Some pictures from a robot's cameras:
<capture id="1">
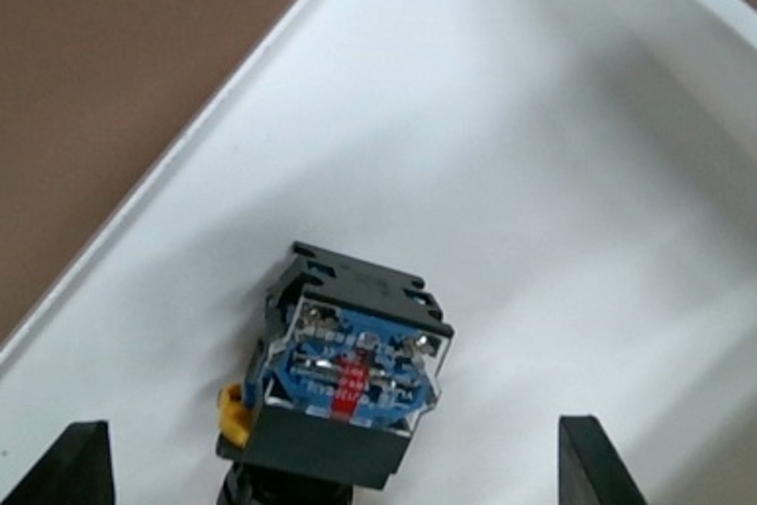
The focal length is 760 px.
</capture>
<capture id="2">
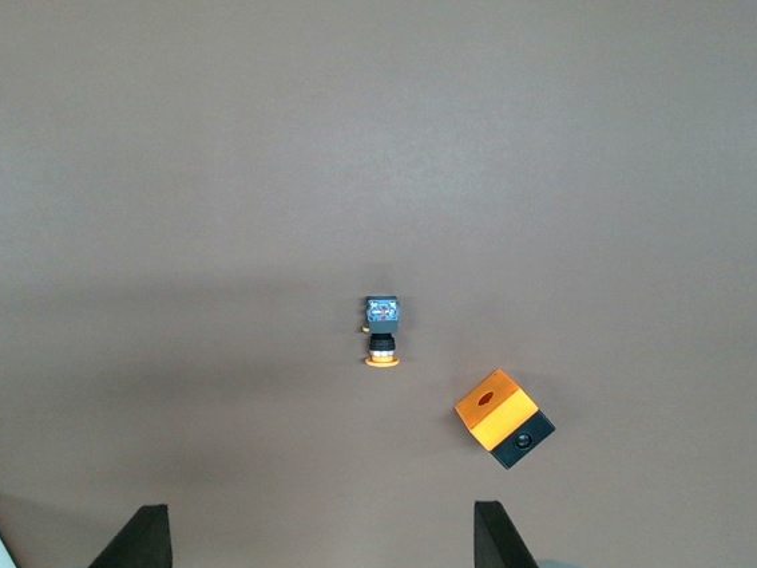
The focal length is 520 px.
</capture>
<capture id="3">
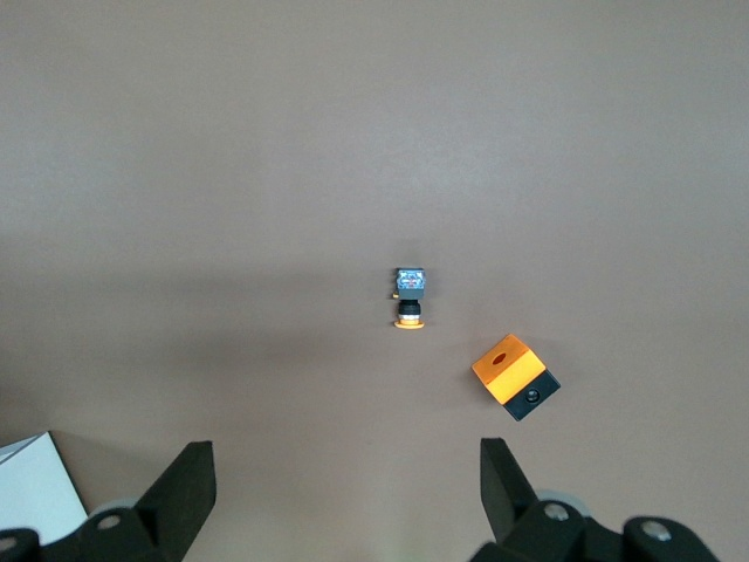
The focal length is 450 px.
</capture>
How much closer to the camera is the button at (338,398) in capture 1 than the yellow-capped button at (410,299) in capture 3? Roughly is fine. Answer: 42 cm
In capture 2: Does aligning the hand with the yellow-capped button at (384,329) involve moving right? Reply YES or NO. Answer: YES
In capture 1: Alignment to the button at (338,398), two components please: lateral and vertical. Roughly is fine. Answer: 0 cm right, 1 cm up
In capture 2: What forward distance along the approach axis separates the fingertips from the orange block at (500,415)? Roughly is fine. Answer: approx. 38 cm
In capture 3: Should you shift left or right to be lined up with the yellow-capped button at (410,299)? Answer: right
